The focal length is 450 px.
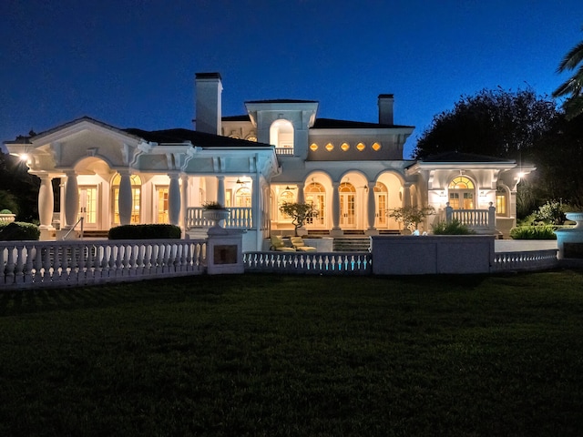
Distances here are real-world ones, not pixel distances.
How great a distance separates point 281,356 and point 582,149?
34.1 m

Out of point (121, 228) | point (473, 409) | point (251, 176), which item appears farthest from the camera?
point (251, 176)

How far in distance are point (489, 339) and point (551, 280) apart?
283 inches

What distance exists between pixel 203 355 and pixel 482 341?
135 inches

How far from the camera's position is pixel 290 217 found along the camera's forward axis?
81.3 ft

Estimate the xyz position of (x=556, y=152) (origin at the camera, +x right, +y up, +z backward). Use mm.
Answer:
(18486, 4614, -31156)

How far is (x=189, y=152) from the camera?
17000 millimetres

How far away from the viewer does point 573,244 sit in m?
14.8

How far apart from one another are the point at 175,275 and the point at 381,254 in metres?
5.61

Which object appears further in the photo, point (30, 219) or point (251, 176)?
point (30, 219)

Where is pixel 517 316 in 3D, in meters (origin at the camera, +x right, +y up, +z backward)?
(3.64, -1.58, -7.18)

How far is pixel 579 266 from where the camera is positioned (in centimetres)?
1464

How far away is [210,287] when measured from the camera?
32.8ft

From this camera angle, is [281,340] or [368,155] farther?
[368,155]

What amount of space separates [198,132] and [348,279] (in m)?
12.9

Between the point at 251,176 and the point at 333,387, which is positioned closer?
the point at 333,387

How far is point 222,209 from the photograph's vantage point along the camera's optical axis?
1301 cm

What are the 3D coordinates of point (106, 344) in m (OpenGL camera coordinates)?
(-2.23, -1.51, -5.36)

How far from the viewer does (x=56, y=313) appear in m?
7.05

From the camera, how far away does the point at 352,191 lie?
25969 millimetres

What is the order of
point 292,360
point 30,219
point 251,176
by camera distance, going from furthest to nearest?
point 30,219 → point 251,176 → point 292,360

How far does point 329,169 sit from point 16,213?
20.8 m

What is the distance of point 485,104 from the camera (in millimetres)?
40594
